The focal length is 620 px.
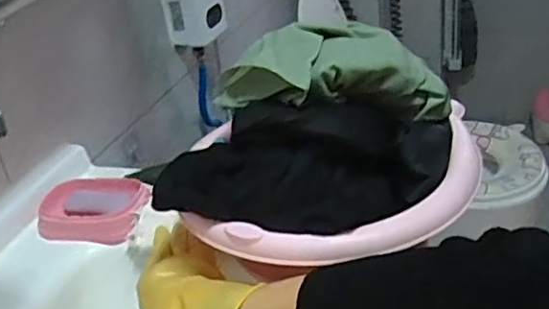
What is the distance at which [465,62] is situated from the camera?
2.299 metres

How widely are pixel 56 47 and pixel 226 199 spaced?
51.7 centimetres

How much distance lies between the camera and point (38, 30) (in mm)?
901

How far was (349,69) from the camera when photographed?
557 millimetres

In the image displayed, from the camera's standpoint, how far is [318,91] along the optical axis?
0.568 m

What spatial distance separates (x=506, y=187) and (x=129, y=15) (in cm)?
87.4

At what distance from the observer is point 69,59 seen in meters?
0.942

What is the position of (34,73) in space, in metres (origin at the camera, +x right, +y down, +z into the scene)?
(-0.344, -0.118, 0.907)

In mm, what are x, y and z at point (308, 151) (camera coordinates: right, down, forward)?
(30, -3, 533)

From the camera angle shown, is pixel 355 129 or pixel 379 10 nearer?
pixel 355 129

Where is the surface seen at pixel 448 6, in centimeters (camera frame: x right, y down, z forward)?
(64.3, -54.5, 222.8)

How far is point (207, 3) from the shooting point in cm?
115.0

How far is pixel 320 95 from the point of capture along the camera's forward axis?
57.0 cm

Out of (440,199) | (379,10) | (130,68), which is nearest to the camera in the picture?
(440,199)

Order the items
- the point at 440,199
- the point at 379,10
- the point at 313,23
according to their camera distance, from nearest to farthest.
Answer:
the point at 440,199
the point at 313,23
the point at 379,10

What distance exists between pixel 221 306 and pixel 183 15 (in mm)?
716

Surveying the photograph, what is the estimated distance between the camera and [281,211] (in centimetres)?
52.1

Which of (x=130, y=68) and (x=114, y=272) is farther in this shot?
(x=130, y=68)

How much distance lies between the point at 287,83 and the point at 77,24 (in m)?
0.524

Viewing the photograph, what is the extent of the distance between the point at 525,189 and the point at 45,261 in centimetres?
103.6

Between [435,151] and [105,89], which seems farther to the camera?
[105,89]

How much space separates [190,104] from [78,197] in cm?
49.2

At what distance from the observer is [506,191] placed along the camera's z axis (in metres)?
1.346
